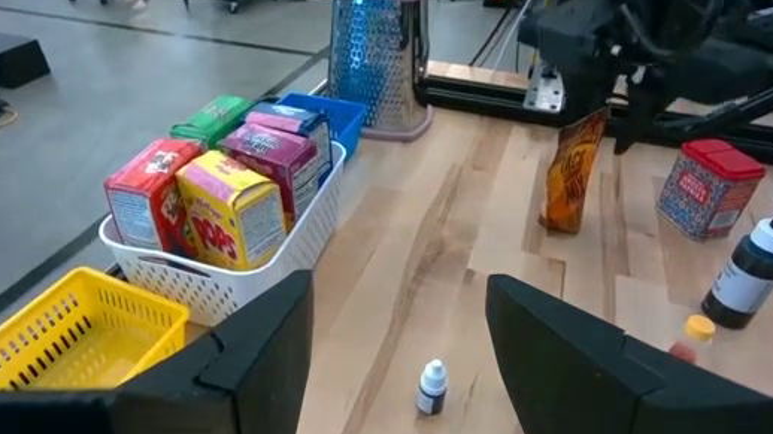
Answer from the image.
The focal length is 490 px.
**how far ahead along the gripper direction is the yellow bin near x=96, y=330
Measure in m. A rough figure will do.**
0.24 m

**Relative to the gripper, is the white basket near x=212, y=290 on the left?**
yes

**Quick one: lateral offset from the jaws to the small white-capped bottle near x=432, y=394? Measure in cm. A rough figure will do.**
right 4 cm

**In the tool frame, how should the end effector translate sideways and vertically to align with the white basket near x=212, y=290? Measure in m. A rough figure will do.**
left 0.12 m and down 0.12 m

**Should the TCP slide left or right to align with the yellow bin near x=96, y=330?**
left

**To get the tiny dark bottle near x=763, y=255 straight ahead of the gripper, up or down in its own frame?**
down

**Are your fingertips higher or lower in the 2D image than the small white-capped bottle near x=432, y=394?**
higher

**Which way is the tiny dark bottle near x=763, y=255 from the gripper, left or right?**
right

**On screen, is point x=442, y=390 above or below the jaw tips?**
below

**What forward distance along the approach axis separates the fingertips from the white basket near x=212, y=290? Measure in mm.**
211 mm

